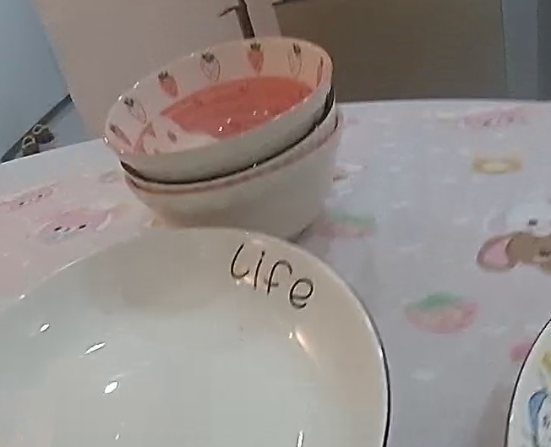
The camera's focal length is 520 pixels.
- What distance separates pixel (133, 364) from pixel (534, 394)? Answer in centimeters.
- around 16.8 cm
- Seen from the camera, which is farther off, pixel (534, 394) or pixel (115, 418)?
- pixel (115, 418)
- How far does pixel (174, 371) lie from the point of view of this shot? Answer in centimeters.
- around 21.4 cm
- What's farther from the viewpoint: pixel (231, 154) or pixel (43, 114)?
- pixel (43, 114)
- Give the depth of pixel (196, 186) relative to the camera. Answer in centimeters.
- around 23.3 cm
- Report the depth value at pixel (133, 364). Answer in centimeters.
- around 22.4 cm
